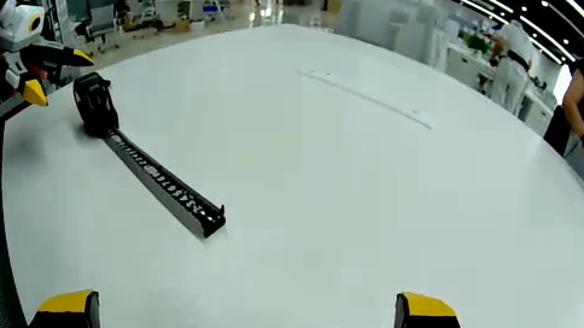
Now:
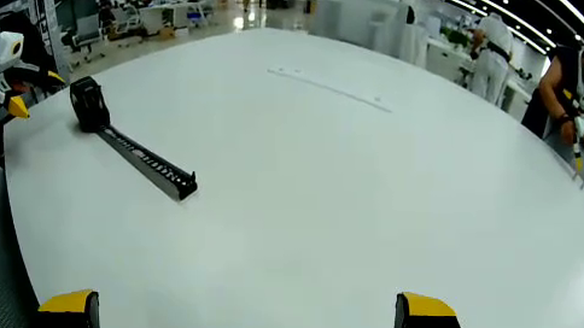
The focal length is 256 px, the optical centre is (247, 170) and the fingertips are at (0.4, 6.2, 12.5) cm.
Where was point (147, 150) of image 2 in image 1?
[158, 162]
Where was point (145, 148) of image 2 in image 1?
[155, 161]
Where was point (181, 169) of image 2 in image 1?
[190, 187]
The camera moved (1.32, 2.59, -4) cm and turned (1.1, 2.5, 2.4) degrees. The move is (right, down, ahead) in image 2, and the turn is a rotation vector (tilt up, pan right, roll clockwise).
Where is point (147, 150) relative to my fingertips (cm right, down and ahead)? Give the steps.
Same point in image 1: (158, 162)
Lens distortion: small
Corrected for the turn = (158, 162) rotated by (-1.1, -2.5, -2.4) degrees = (145, 171)
Parallax in y = 171 - 150 = 21 px
Pixels from centre = 171 - 170 = 1 px
Depth = (focal length * move down - pixels from centre * move ahead) / parallax = (256 * 2.59 - 1 * (-4)) / 21 = (663.04 - (-4)) / 21 = 667.04 / 21 = 31.8 cm
Right of the camera ~ -13.2 cm
Down from the camera ~ -2.7 cm
From the fingertips = (right, down, depth) - fingertips = (-13.2, -2.7, 31.8) - (0.4, 6.2, 12.5) = (-13.6, -8.9, 19.3) cm
Would the fingertips close on that exact spot? no
